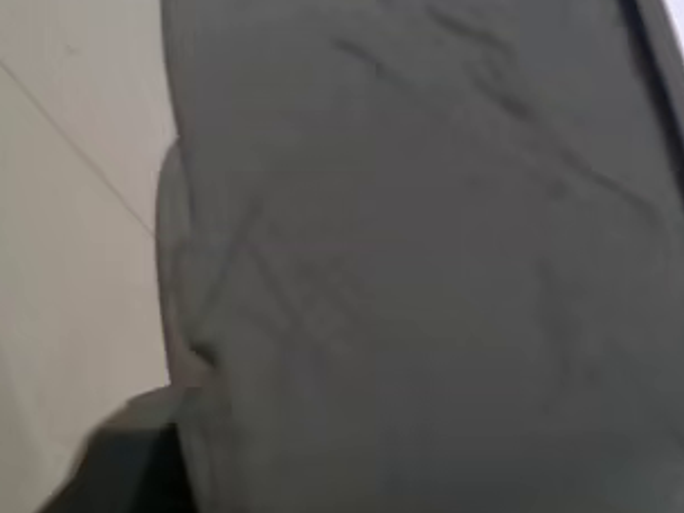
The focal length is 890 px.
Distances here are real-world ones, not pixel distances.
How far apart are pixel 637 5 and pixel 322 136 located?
0.027m

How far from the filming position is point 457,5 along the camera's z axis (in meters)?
0.073

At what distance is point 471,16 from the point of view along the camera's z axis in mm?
72

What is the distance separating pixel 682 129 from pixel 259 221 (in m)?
0.033

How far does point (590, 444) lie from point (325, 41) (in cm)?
3.8

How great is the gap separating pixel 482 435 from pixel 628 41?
3.3 cm

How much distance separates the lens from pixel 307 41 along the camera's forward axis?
74 millimetres

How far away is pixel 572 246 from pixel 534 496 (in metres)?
0.018

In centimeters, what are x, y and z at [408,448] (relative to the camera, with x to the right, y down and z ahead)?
(0.5, 1.4, 6.2)

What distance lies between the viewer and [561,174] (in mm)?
66

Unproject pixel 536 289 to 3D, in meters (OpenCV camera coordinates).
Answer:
(0.014, 0.002, 0.064)

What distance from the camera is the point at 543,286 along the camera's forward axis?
0.064 metres

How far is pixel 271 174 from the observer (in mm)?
70

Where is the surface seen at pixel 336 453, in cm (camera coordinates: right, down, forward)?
(0.0, 1.4, 6.2)

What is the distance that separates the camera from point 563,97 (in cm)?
6.8

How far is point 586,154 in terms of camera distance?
6.6cm

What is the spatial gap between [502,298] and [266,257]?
0.018m

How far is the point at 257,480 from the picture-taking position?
6.2cm
